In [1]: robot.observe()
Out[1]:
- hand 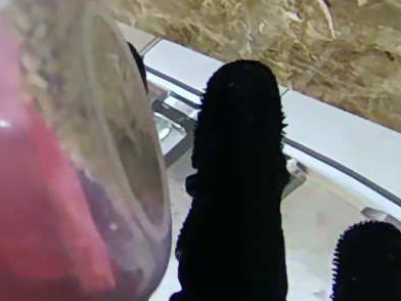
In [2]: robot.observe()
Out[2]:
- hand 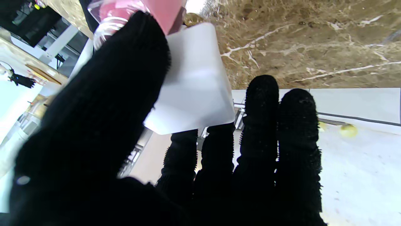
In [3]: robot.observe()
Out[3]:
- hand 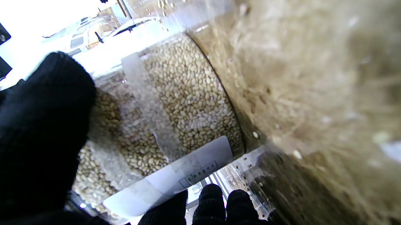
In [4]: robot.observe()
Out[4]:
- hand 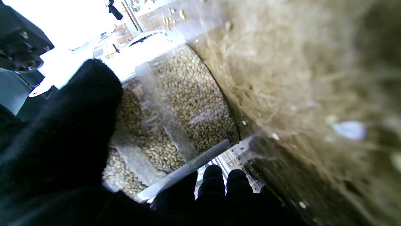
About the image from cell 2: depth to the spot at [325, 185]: 0.440 metres
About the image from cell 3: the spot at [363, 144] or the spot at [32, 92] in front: The spot at [363, 144]
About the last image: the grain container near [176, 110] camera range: 0.086 metres
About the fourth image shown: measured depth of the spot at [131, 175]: 0.086 metres
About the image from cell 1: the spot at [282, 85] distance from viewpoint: 0.619 metres
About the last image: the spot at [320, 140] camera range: 0.042 metres
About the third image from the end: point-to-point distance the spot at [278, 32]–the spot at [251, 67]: 0.136 metres
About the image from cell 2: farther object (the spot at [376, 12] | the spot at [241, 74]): The spot at [241, 74]
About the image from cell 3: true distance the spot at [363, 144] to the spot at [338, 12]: 0.022 metres
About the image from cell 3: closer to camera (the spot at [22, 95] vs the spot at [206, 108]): The spot at [22, 95]
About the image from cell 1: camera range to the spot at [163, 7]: 0.651 metres
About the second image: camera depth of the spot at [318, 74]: 0.435 metres
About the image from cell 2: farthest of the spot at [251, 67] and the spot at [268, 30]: The spot at [251, 67]
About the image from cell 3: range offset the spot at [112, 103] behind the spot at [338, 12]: 0.051 metres
